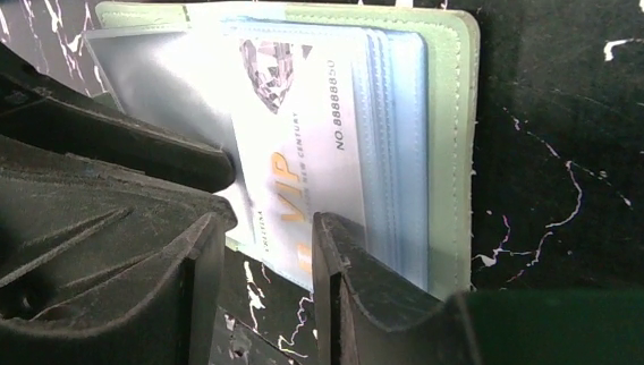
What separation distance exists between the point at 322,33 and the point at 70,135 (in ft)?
0.326

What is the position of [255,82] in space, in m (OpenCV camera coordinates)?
(-0.021, -0.032, 0.153)

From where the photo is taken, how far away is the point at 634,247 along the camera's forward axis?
0.358 feet

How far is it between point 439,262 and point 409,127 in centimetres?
3.9

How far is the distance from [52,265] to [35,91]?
2.34 inches

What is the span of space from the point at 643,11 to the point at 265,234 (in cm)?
13.6

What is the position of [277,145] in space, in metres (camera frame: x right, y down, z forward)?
(-0.015, -0.012, 0.158)

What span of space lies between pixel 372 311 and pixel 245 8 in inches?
4.40

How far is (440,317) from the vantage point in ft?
0.137

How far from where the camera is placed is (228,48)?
0.158 meters

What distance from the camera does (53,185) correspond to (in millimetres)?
142

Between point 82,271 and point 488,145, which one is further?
point 82,271

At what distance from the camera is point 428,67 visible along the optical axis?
0.371ft

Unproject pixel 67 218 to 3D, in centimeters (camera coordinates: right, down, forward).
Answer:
(-8.0, 1.1, 14.9)

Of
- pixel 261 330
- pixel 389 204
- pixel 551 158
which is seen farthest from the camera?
pixel 261 330

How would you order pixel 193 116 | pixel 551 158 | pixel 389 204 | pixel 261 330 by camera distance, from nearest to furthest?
pixel 551 158 < pixel 389 204 < pixel 193 116 < pixel 261 330

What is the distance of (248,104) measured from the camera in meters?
0.161

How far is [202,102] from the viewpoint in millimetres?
182

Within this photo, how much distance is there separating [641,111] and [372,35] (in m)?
0.057

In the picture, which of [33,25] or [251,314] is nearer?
[251,314]

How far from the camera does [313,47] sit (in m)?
0.130

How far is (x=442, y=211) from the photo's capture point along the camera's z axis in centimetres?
12.8
